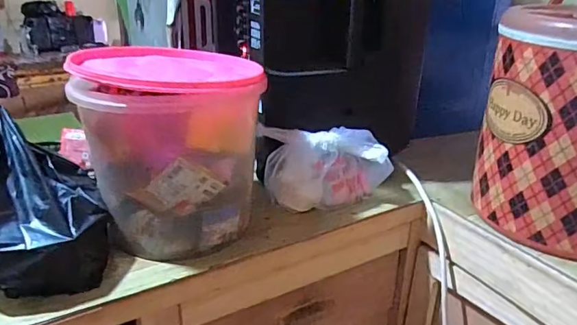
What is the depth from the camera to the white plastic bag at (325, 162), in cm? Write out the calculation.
Opposite edges: (265, 165), (393, 171)
Real span parallel to the image plane ≈ 21.1 cm
Span in the image = √((393 − 265)² + (171 − 165)²) = 128 px
Focal length ≈ 470 px
Distance = focal length × real span ÷ span in the image = 470 × 21.1 ÷ 128 = 77.5 cm
